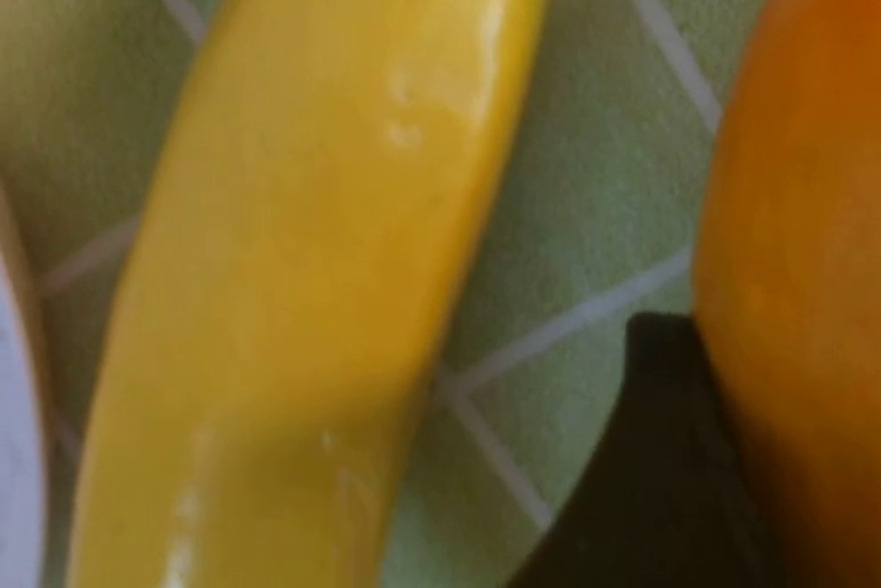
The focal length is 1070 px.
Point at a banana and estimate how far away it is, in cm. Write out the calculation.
Pixel: (338, 148)
Edges: (172, 131), (482, 227)
Size in pixels = sqrt((482 - 172)^2 + (227 - 131)^2) = 325 px
Actual size: about 3.1 cm
Distance from the camera = focal length * actual size / size in pixels = 1070 * 3.1 / 325 = 10.2 cm
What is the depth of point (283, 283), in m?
0.103
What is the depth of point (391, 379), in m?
0.108
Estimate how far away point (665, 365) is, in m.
0.098
